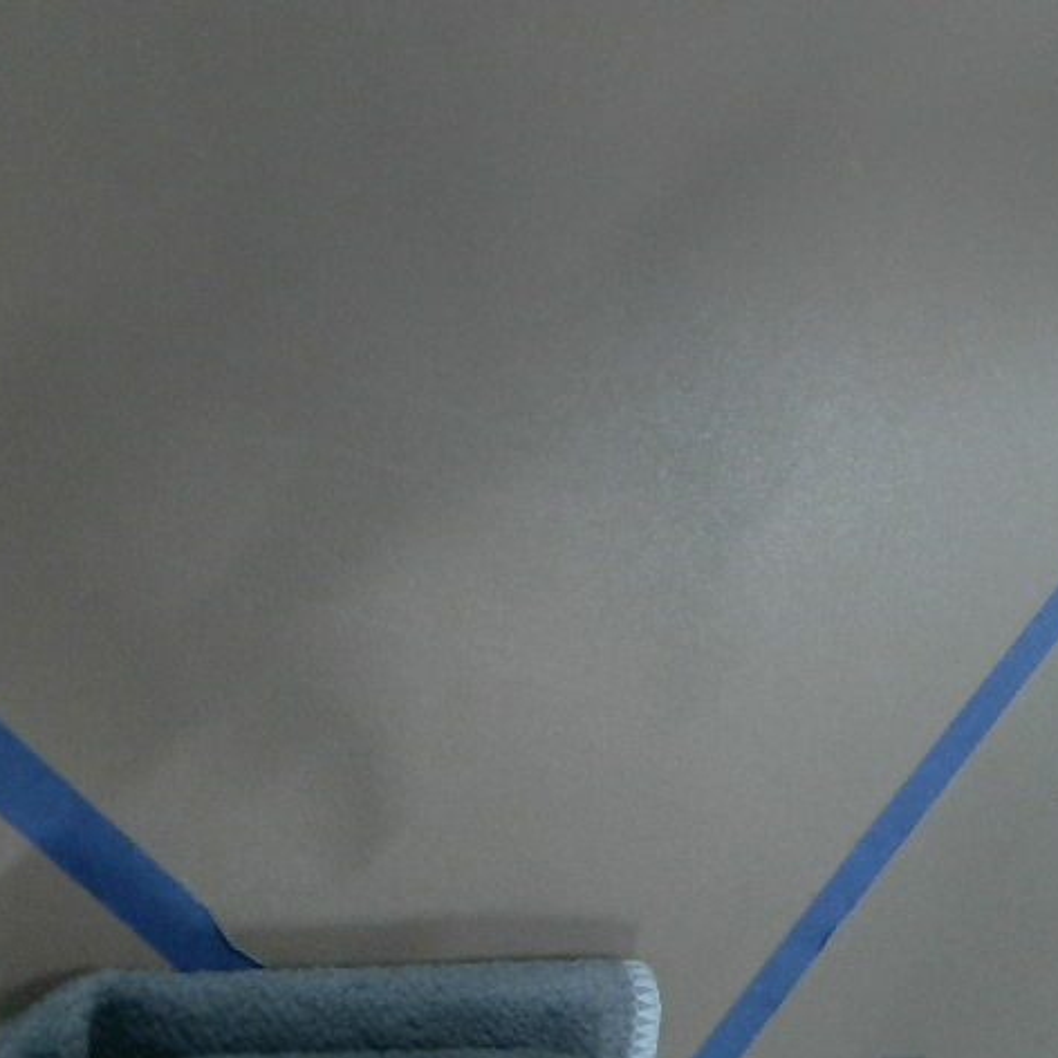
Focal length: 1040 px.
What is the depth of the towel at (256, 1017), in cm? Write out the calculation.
True size ≈ 11.7 cm
Opposite edges: (16, 1017), (657, 1017)
Size in the image = 657 − 16 = 641 px
Depth = focal length × true size ÷ size in the image = 1040 × 11.7 ÷ 641 = 19.0 cm
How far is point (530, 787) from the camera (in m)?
0.203
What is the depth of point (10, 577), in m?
0.166
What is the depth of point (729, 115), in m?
0.216
